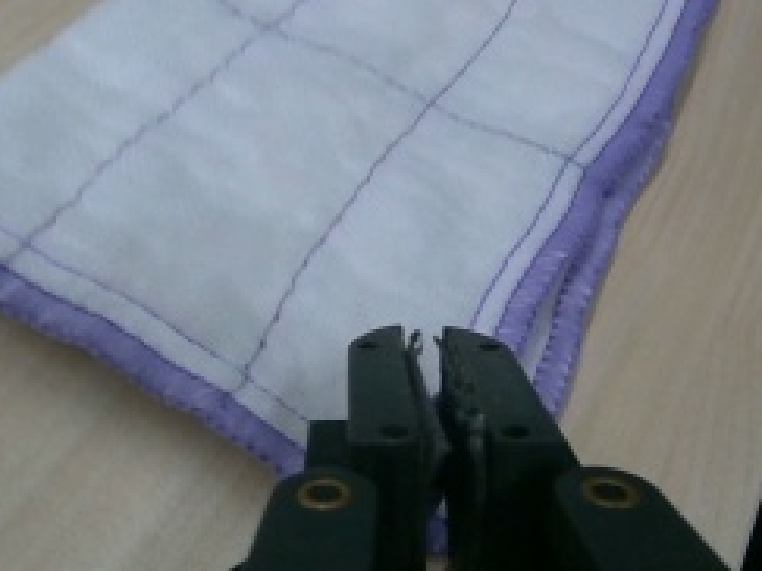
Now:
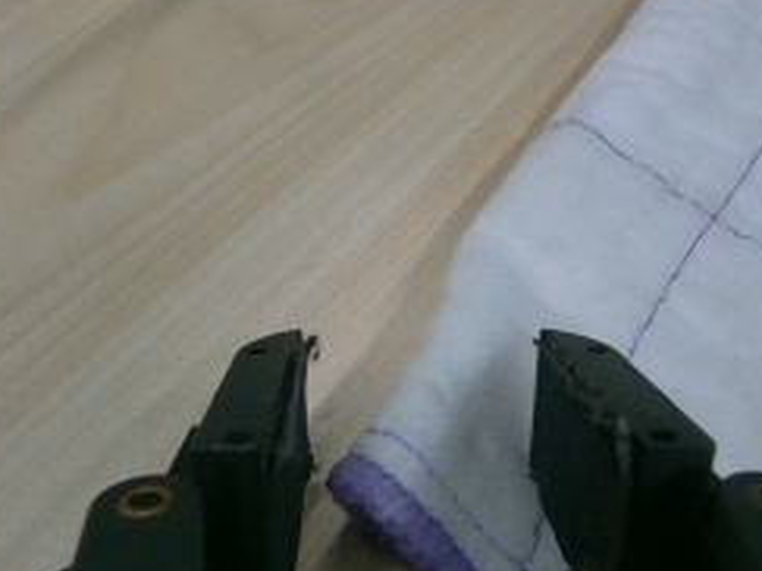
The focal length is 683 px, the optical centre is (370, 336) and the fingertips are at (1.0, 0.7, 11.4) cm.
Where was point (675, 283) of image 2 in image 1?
[220, 69]
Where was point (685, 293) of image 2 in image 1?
[227, 75]
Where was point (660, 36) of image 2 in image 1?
out of view
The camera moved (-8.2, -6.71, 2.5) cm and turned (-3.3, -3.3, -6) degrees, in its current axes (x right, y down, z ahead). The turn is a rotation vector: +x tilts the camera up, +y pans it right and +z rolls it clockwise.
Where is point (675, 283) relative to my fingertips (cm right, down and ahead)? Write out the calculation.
In image 1: (220, 69)
Lens distortion: small
Without the rotation = (220, 69) rotated by (3.3, 3.3, 6) degrees = (289, 13)
Disparity in x = 289 - 675 = -386 px
Pixels from centre = 289 - 370 = -81 px
Depth = (focal length * move right - pixels from centre * move ahead) / disparity = (683 * (-8.2) - (-81) * 2.5) / (-386) = (-5600.6 - (-202.5)) / (-386) = -5398.1 / (-386) = 14.0 cm
Right of the camera = (x - centre x) * depth / focal length = (675 - 370) * 14.0 / 683 = 6.3 cm
Down from the camera = (y - centre y) * depth / focal length = (283 - 336) * 14.0 / 683 = -1.1 cm
From the fingertips = (right, down, depth) - fingertips = (6.3, -1.1, 14.0) - (1.0, 0.7, 11.4) = (5.3, -1.8, 2.6) cm
Would the fingertips close on that exact spot? no
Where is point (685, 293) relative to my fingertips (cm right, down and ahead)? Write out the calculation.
In image 1: (227, 75)
Lens distortion: small
Without the rotation = (227, 75) rotated by (3.3, 3.3, 6) degrees = (295, 20)
Disparity in x = 295 - 685 = -390 px
Pixels from centre = 295 - 370 = -75 px
Depth = (focal length * move right - pixels from centre * move ahead) / disparity = (683 * (-8.2) - (-75) * 2.5) / (-390) = (-5600.6 - (-187.5)) / (-390) = -5413.1 / (-390) = 13.9 cm
Right of the camera = (x - centre x) * depth / focal length = (685 - 370) * 13.9 / 683 = 6.4 cm
Down from the camera = (y - centre y) * depth / focal length = (293 - 336) * 13.9 / 683 = -0.9 cm
From the fingertips = (right, down, depth) - fingertips = (6.4, -0.9, 13.9) - (1.0, 0.7, 11.4) = (5.4, -1.6, 2.5) cm
Would the fingertips close on that exact spot? no
